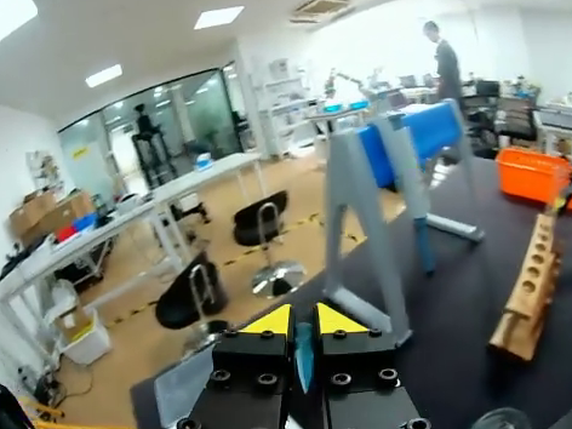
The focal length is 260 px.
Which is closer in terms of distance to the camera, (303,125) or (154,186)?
(154,186)

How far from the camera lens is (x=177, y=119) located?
199.74 inches

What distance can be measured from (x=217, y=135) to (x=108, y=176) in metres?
2.70

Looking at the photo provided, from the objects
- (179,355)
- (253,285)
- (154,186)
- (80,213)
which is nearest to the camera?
(179,355)

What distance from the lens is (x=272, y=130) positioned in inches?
179.27

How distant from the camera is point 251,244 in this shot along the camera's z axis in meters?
1.40

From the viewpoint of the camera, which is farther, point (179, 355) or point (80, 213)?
point (80, 213)

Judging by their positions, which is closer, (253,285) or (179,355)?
(179,355)

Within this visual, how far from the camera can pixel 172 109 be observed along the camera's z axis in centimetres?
494.7

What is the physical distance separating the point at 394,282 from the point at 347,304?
12.9cm

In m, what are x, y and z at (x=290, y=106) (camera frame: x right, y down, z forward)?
(0.062, -2.061, 4.600)

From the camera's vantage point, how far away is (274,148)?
485.2cm

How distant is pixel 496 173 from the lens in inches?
23.97

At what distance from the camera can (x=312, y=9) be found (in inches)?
127.54

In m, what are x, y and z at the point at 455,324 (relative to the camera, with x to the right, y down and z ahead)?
(0.237, 0.159, 0.285)

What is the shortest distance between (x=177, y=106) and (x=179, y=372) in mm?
5819

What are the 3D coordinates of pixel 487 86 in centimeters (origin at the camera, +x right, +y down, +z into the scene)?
(195.5, -125.9, 170.8)

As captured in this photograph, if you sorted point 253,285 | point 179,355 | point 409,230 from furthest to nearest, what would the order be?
point 253,285 → point 179,355 → point 409,230

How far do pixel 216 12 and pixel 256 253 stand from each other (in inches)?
123.62

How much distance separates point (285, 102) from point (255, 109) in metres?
0.60

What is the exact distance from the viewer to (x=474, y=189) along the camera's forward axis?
1.252 ft

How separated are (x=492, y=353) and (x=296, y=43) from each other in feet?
18.50

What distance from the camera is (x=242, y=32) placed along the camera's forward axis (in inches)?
149.92
